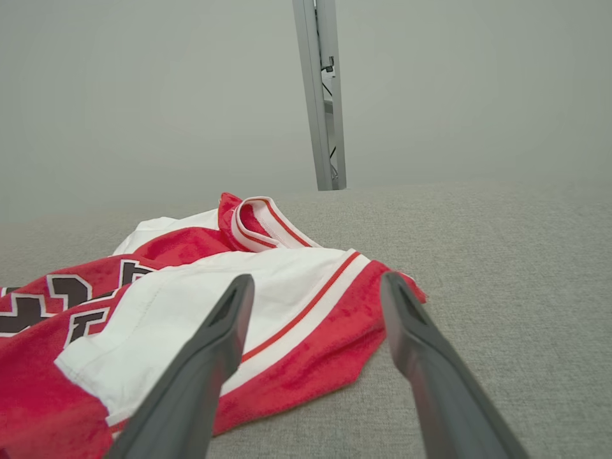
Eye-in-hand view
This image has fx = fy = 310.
Give me the range from the camera to the spot at (566, 393). Report lengths in inches. 5.9 inches.
Work out how much farther the spot at (210, 138) lies from the camera than the spot at (292, 307) does. Report lengths in inches. 18.3 inches.
The spot at (391, 125) and the spot at (114, 388): which one is nearer to the camera? The spot at (114, 388).
Distance of the spot at (196, 131) from the lens? Report lengths in inches. 25.4 inches.
